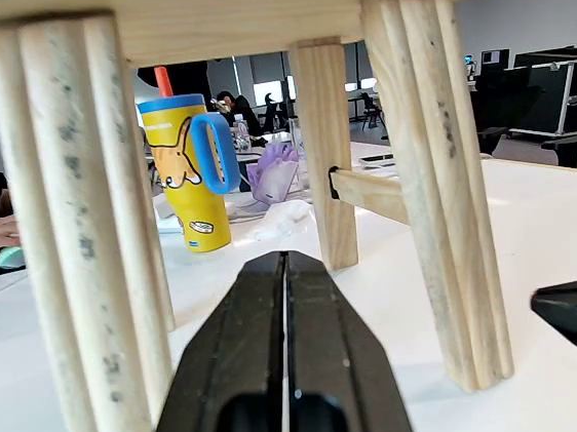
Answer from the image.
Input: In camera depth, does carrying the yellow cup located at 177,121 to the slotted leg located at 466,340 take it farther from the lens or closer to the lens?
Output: Closer.
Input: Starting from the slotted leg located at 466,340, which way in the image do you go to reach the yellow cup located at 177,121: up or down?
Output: Up.
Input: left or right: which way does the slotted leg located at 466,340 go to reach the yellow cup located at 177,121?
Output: Left.
